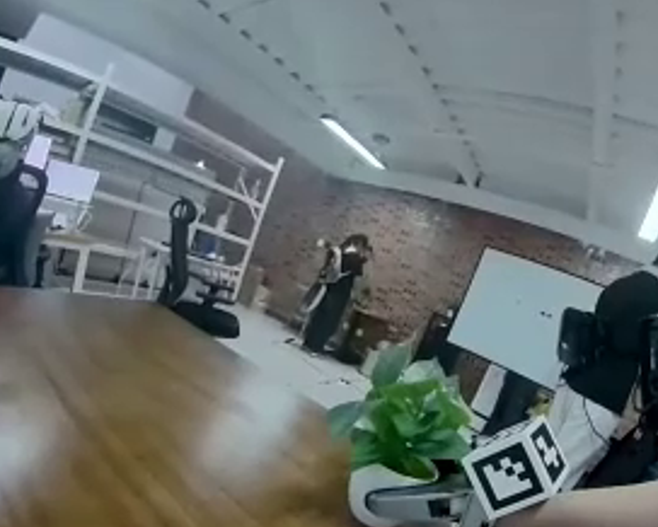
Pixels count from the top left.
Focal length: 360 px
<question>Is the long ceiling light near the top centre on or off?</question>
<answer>Switched on</answer>
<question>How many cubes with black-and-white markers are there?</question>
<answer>Just one</answer>
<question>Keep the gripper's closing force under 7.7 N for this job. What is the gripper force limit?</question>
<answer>7.7 N</answer>
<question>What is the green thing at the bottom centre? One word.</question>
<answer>Plant</answer>
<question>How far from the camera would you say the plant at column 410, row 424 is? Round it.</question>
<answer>0.3 meters</answer>
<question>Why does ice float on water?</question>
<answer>Ice floats because it is less dense than liquid water.</answer>
